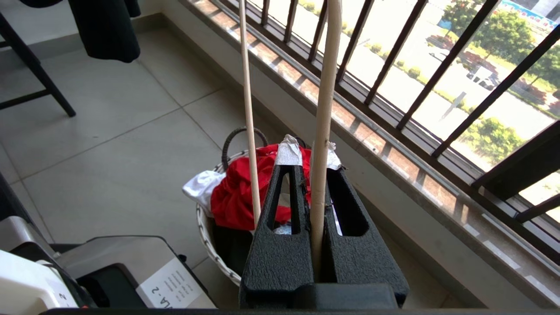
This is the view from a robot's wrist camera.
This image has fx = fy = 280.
Query: Which of these is closer to the viewer: the spot at pixel [44, 178] or the garment at [236, 193]? Tell me briefly.
Result: Pretty sure it's the garment at [236, 193].
Query: Checking: how far is the spot at pixel [170, 55] from my camera right now? Tell me briefly.
Result: 1386 millimetres, roughly.
Query: farther from camera: the spot at pixel [448, 203] than the spot at pixel [169, 204]?
Result: No
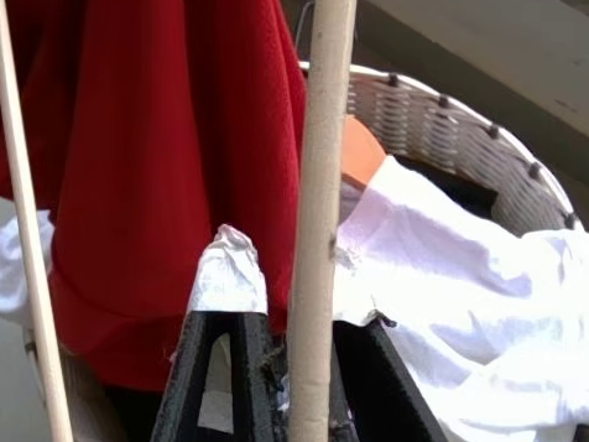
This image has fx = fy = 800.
Query: Which of these is closer to the viewer: the white printed T-shirt at [501, 326] or the laundry basket at [465, 135]? Tell me briefly.
Result: Pretty sure it's the white printed T-shirt.
Query: Checking: how far is the spot at pixel [436, 237] from my camera right now? Tell me briefly.
Result: 517 millimetres, roughly.
Query: farther from camera: the spot at pixel [550, 247] than the spot at pixel [452, 74]?
Result: No
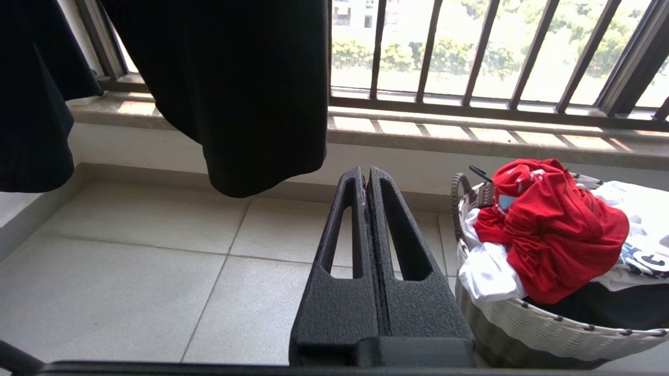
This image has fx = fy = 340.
Query: Which of these is closer to the viewer: the spot at pixel [557, 42] or the garment at [549, 229]? Tell me briefly.
Result: Pretty sure it's the garment at [549, 229].
Query: Checking: how far is the spot at pixel [96, 275] from my camera right now? Tell me briefly.
Result: 870 millimetres, roughly.
Query: farther from camera: the spot at pixel [319, 73] than the spot at pixel [100, 221]?
Result: No
